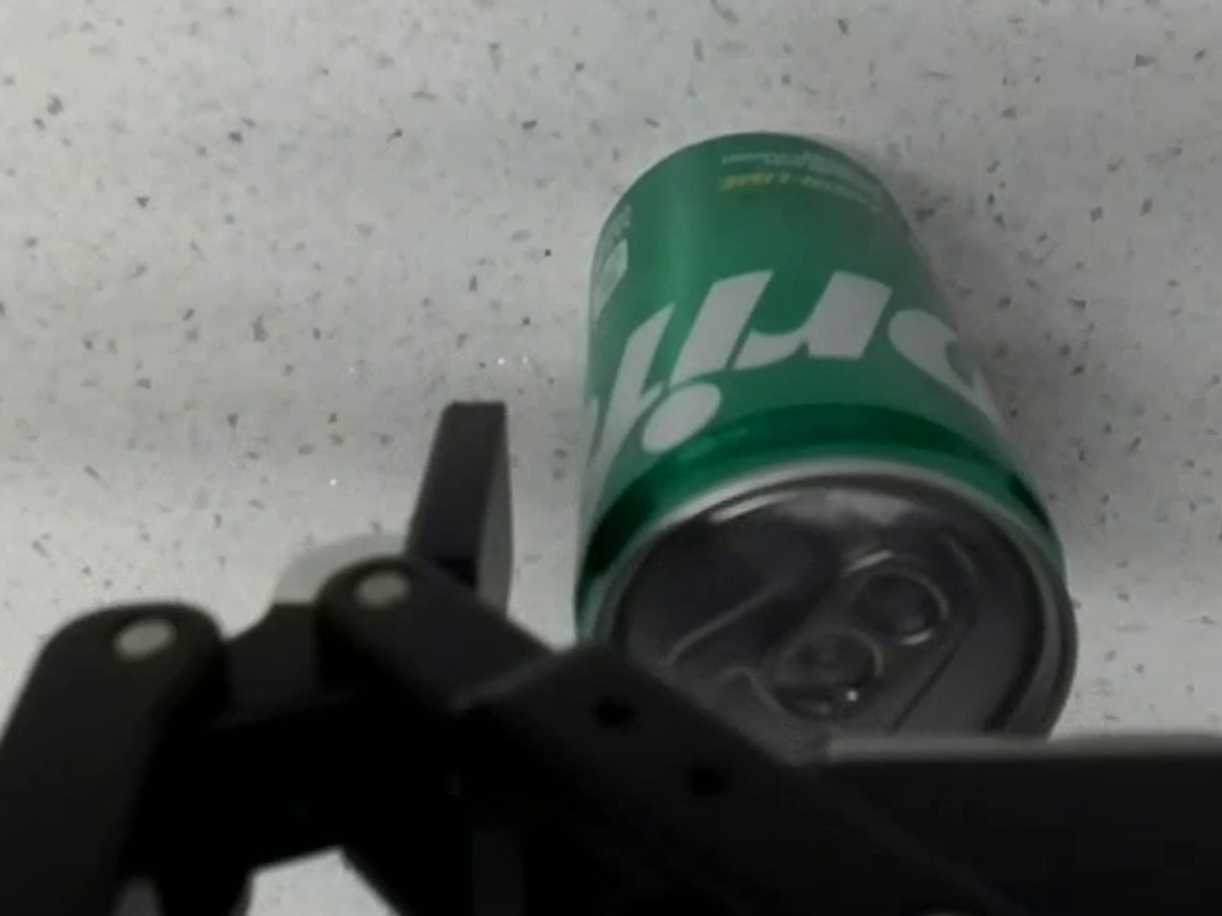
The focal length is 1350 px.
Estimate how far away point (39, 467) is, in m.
0.260
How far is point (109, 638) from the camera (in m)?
0.107
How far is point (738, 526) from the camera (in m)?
0.141
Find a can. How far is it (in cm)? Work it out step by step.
Location: (821, 555)
Edges: (586, 459), (999, 423)
Size in pixels = √((999 − 586)² + (459 − 423)²) = 415 px
True size ≈ 4.8 cm
Distance from the camera = focal length × true size / size in pixels = 1350 × 4.8 / 415 = 15.6 cm
